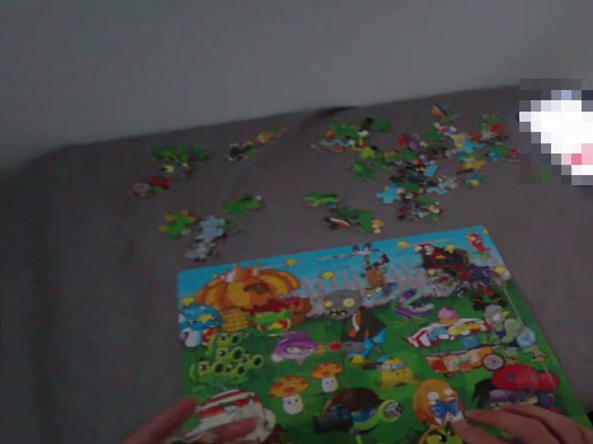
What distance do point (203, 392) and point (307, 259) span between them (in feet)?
0.573

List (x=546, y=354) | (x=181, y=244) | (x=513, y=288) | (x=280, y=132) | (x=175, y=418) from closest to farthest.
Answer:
(x=175, y=418) < (x=546, y=354) < (x=513, y=288) < (x=181, y=244) < (x=280, y=132)

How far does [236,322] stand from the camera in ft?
1.242

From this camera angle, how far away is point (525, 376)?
272mm

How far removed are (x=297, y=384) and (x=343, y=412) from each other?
1.90 inches

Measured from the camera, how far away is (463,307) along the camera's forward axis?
0.338m

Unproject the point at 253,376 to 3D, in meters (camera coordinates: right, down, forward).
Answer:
(-0.037, 0.165, 0.336)

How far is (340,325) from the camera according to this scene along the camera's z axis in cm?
35.5

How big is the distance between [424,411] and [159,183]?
407mm

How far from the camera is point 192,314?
39.3cm

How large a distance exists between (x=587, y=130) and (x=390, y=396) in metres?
0.470

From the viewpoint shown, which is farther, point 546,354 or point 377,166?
point 377,166

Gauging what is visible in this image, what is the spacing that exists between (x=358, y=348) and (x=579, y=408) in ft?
0.635

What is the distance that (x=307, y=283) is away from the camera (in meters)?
0.396

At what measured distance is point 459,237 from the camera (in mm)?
397

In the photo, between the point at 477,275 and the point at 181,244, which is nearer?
the point at 477,275

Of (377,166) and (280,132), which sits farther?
(280,132)

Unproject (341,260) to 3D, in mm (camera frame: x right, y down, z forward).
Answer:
(41, 48, 408)

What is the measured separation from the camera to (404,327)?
13.27 inches

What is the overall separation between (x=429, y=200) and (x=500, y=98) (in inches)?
9.52

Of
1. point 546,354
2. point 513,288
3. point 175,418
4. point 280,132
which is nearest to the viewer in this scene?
point 175,418

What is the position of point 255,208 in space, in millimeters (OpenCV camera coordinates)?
(-37, -16, 467)

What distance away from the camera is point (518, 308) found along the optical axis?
324 mm
